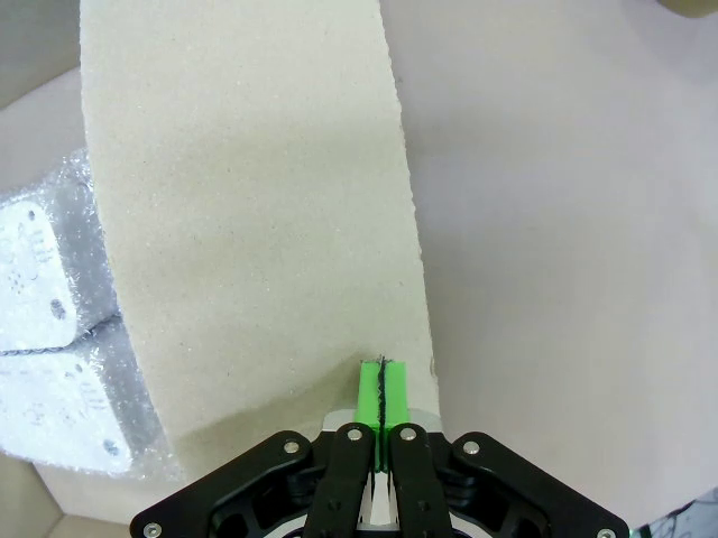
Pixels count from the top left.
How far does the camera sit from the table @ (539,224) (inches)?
8 in.

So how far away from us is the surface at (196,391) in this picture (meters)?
0.13 m.

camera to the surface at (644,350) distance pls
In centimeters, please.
22 cm.

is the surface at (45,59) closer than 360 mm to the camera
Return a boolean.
True

